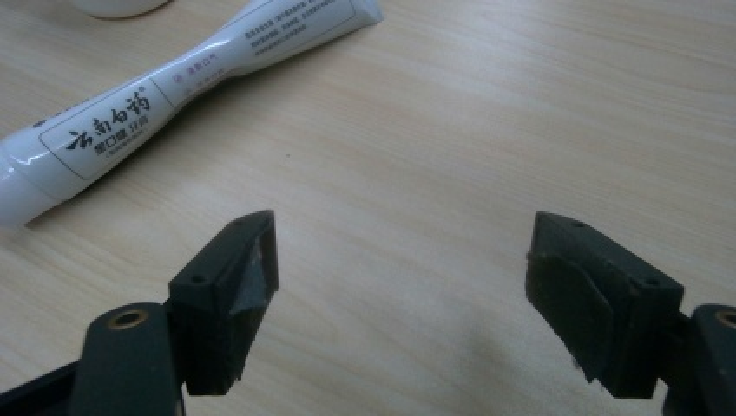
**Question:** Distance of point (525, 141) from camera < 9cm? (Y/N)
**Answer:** N

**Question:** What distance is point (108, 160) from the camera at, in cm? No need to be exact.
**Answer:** 15cm

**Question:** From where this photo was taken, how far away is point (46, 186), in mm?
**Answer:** 140mm

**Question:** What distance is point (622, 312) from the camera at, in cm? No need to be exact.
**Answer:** 7cm

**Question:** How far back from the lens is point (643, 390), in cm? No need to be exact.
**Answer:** 7cm

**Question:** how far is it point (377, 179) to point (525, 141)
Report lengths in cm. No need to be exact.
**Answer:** 7cm

